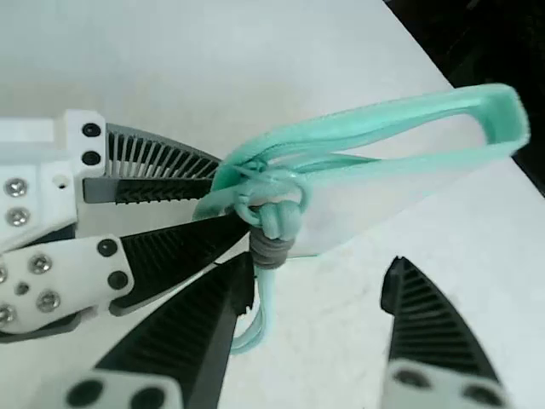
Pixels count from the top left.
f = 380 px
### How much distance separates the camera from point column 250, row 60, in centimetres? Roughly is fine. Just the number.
40

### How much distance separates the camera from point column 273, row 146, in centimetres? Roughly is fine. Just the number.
12

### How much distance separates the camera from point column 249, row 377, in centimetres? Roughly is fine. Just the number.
29

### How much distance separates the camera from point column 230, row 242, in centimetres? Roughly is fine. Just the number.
16

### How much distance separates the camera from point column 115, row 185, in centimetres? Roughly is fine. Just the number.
17

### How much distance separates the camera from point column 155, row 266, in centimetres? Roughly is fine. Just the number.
15

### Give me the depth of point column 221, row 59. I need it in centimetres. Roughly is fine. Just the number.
39

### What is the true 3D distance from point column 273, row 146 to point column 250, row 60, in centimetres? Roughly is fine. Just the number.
31

